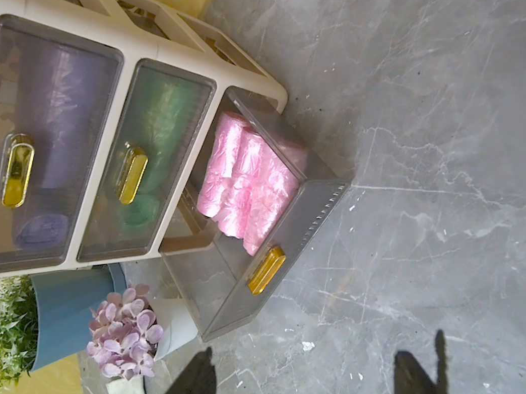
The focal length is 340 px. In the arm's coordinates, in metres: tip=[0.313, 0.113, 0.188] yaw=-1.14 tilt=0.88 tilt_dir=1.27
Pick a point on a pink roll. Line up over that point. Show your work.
Pink roll: at (219, 182)
Going straight down, the gripper lands at: (479, 275)
Error right in the image ≈ -0.222 m
Error up in the image ≈ 0.065 m
Image right, in the arm's axes = (cos(yaw), sin(yaw)) = (cos(-1.14), sin(-1.14)) = (0.418, -0.909)
Image up, in the arm's axes = (-sin(yaw), cos(yaw)) = (0.909, 0.418)
Move = error right × image right + error up × image up = -0.222 × (0.418, -0.909) + 0.065 × (0.909, 0.418) = (-0.034, 0.229) m
Target = tip + move = (0.313, 0.113) + (-0.034, 0.229) = (0.279, 0.342) m
Length of the move = √((-0.034)² + 0.229²) = 0.232 m
Lined up to begin with (within 0.02 m)? 0.232 ≥ 0.02, so no
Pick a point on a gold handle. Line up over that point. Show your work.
Gold handle: at (273, 261)
Going straight down, the gripper lands at: (479, 275)
Error right in the image ≈ -0.138 m
Error up in the image ≈ -0.001 m
Image right, in the arm's axes = (cos(yaw), sin(yaw)) = (cos(-1.14), sin(-1.14)) = (0.418, -0.909)
Image up, in the arm's axes = (-sin(yaw), cos(yaw)) = (0.909, 0.418)
Move = error right × image right + error up × image up = -0.138 × (0.418, -0.909) + (-0.001) × (0.909, 0.418) = (-0.059, 0.125) m
Target = tip + move = (0.313, 0.113) + (-0.059, 0.125) = (0.254, 0.238) m
Length of the move = √((-0.059)² + 0.125²) = 0.138 m
Lined up to begin with (within 0.02 m)? 0.138 ≥ 0.02, so no
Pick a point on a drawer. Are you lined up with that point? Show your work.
Drawer: at (51, 73)
Going straight down, the gripper lands at: (479, 275)
Error right in the image ≈ -0.190 m
Error up in the image ≈ 0.119 m
Image right, in the arm's axes = (cos(yaw), sin(yaw)) = (cos(-1.14), sin(-1.14)) = (0.418, -0.909)
Image up, in the arm's axes = (-sin(yaw), cos(yaw)) = (0.909, 0.418)
Move = error right × image right + error up × image up = -0.190 × (0.418, -0.909) + 0.119 × (0.909, 0.418) = (0.029, 0.222) m
Target = tip + move = (0.313, 0.113) + (0.029, 0.222) = (0.342, 0.335) m
Length of the move = √(0.029² + 0.222²) = 0.224 m
Lined up (within 0.02 m)? 0.224 ≥ 0.02, so no
